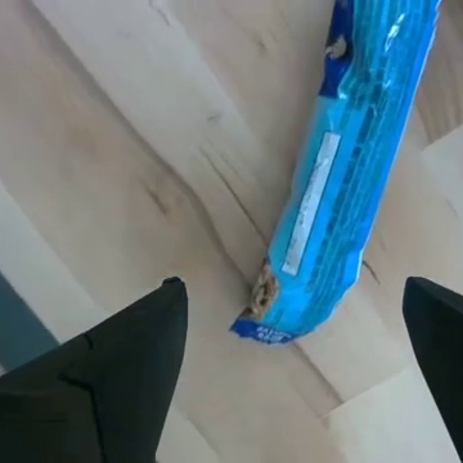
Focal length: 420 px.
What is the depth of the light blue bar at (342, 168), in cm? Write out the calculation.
True size: about 2.9 cm
Edge pixels: (300, 155), (387, 183)
Apparent size = sqrt((387 - 300)^2 + (183 - 155)^2) = 91 px
Depth = focal length * true size / apparent size = 420 * 2.9 / 91 = 13.4 cm
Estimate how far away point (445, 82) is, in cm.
14.1
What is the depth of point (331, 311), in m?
0.145
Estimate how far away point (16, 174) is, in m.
0.153
